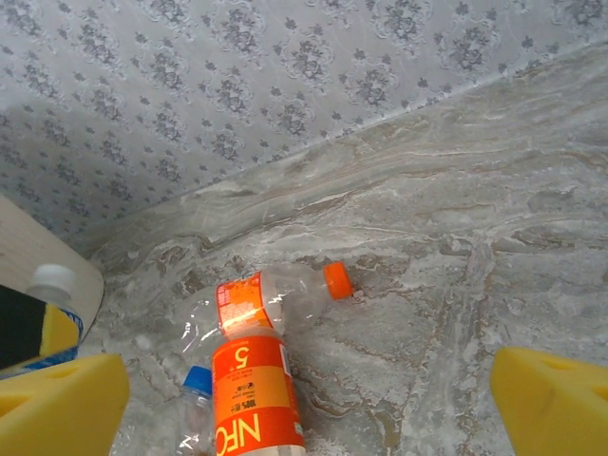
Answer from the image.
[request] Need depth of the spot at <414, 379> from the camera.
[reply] 10 in
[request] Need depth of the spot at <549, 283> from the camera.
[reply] 10 in
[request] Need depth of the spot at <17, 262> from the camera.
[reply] 16 in
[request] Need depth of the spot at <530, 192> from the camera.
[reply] 12 in
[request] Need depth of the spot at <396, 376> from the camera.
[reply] 10 in
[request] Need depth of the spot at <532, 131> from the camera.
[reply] 14 in
